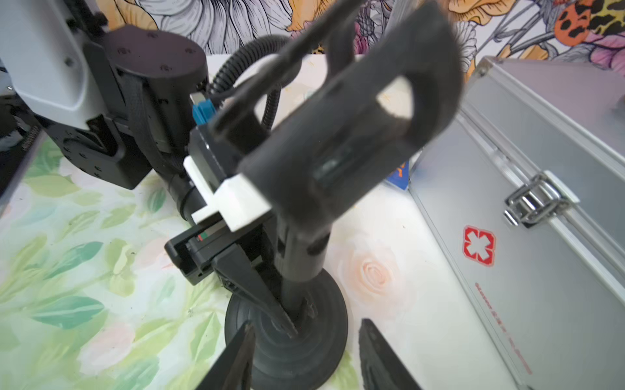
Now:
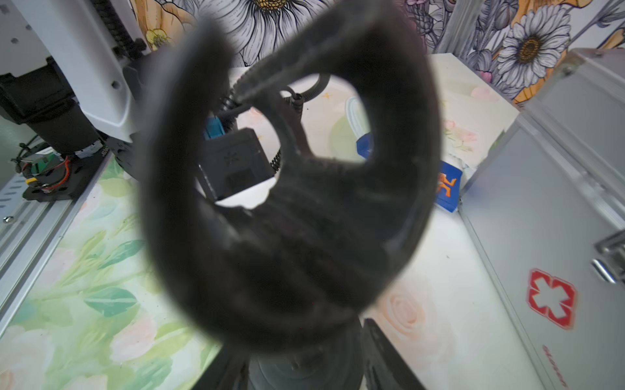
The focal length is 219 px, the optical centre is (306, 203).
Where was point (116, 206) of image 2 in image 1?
[55, 207]
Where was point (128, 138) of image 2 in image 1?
[83, 125]
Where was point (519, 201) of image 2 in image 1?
[454, 175]
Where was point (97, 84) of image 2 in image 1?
[47, 60]
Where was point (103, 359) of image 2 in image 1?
[70, 374]
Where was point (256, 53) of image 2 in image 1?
[206, 40]
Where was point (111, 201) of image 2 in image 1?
[48, 202]
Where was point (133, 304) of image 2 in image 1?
[100, 311]
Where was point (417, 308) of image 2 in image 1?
[384, 271]
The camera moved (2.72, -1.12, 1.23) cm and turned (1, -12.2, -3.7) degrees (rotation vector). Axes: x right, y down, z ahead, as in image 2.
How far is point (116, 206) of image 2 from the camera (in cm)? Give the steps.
Match in image 1: (55, 207)
Lens distortion: small
Without the rotation = (55, 207) rotated by (-1, 12.2, 3.7) degrees = (143, 198)
Parallax in x = 143 - 116 = 27 px
Pixels from centre = 143 - 306 = -163 px
Depth = (focal length * move right - pixels from centre * move ahead) / parallax = (219 * 2.72 - (-163) * 1.23) / 27 = (595.68 - (-200.49)) / 27 = 796.17 / 27 = 29.5 cm
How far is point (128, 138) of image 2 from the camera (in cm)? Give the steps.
Match in image 1: (83, 125)
Lens distortion: small
Without the rotation = (83, 125) rotated by (-1, 12.2, 3.7) degrees = (167, 131)
Parallax in x = 167 - 128 = 39 px
Pixels from centre = 167 - 306 = -139 px
Depth = (focal length * move right - pixels from centre * move ahead) / parallax = (219 * 2.72 - (-139) * 1.23) / 39 = (595.68 - (-170.97)) / 39 = 766.65 / 39 = 19.7 cm
